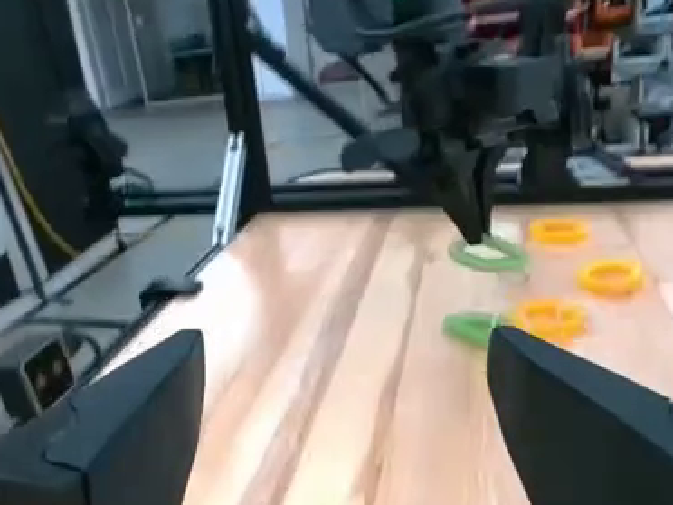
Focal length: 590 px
Question: Kindly provide the distance between pixel x=464, y=111 and pixel x=28, y=138. Answer in centimeters. Reply in plain English.
Answer: Approximately 268.4cm.

Question: Kindly provide the distance between pixel x=281, y=370 and pixel x=568, y=259. Answer in centimeters. Reply in plain English.
Answer: Approximately 29.3cm.

Question: Kindly provide the distance between pixel x=189, y=100 and pixel x=127, y=496. Answer in centimeters. Reply in plain English.
Answer: Approximately 499.7cm.

